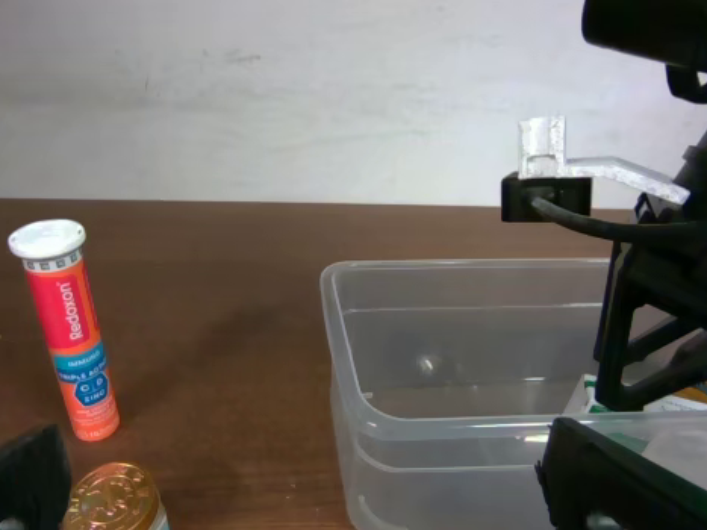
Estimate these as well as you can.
### If I push the gold-lidded jar from its right side, will it move toward the centre or away from the centre of the photo?
A) away from the centre
B) toward the centre
A

### Is the statement 'the gold-lidded jar is to the right of the gripper, as the camera sees it' false or true?
A) false
B) true
A

